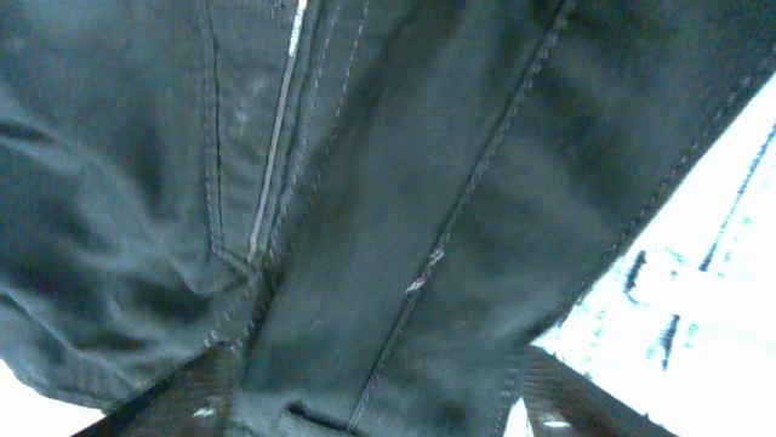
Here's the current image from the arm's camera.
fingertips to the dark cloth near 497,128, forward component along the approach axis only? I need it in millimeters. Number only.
25
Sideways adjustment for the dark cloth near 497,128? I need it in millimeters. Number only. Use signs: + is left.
-28
